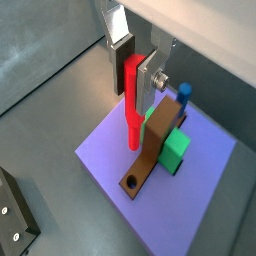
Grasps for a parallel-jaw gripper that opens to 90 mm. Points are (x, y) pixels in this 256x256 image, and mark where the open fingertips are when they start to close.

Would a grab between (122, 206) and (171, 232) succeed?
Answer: No

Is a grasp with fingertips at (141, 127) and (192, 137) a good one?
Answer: Yes

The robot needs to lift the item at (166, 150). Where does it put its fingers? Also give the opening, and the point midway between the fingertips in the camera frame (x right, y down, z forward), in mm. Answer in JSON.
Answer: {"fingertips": [[141, 127], [190, 158]], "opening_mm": 87, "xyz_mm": [65, 17, 256]}

